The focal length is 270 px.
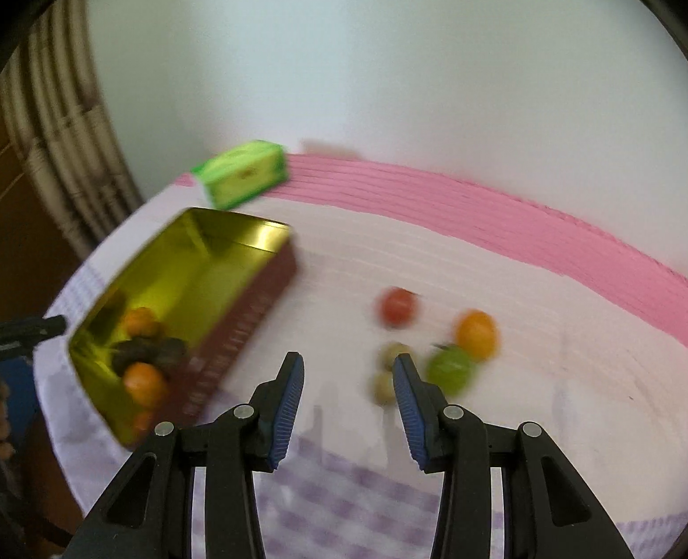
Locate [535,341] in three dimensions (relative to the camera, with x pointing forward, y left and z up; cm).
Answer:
(19.5, -17.0, -5.4)

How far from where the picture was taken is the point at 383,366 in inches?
7.85

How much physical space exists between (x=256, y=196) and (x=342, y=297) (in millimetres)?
243

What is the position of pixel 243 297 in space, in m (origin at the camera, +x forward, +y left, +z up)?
(0.197, 0.076, -0.013)

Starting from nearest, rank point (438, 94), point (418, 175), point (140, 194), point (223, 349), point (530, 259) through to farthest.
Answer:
1. point (223, 349)
2. point (530, 259)
3. point (438, 94)
4. point (418, 175)
5. point (140, 194)

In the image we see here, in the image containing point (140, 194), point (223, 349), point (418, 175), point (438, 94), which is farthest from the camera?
point (140, 194)

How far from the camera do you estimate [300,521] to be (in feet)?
0.405

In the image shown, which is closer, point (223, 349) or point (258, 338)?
point (223, 349)

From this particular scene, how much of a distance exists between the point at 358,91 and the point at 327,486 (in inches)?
18.85

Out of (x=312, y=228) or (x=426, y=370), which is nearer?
(x=426, y=370)

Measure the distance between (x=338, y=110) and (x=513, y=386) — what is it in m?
0.447

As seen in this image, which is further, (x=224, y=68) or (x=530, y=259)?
(x=224, y=68)

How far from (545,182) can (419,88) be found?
0.749 ft

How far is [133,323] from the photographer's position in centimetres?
20.8

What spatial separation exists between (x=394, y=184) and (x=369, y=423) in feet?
1.052

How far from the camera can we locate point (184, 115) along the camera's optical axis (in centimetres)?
52.5

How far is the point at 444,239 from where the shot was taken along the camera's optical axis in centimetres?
29.0

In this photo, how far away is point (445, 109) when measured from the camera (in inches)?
12.45

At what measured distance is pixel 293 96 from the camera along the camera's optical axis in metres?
0.401

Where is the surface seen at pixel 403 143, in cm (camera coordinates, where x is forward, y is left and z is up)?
(38.8, -9.3, 21.5)

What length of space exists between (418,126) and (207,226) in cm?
33.1

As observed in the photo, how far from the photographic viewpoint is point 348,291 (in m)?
0.252

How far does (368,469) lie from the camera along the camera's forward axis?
14.8cm
